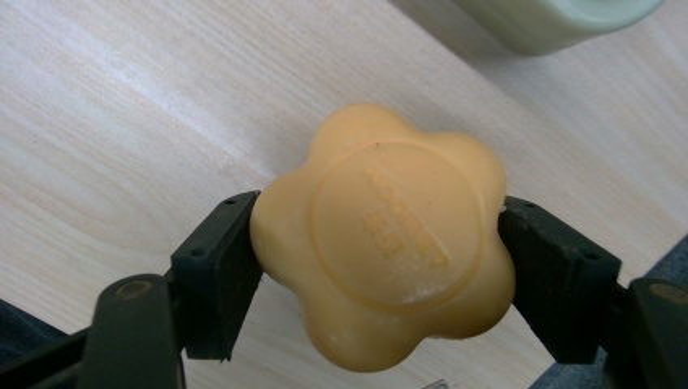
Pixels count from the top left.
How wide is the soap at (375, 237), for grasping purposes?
The soap at (375, 237): about 5.9cm.
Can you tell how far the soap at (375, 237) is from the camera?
7.1cm or so.
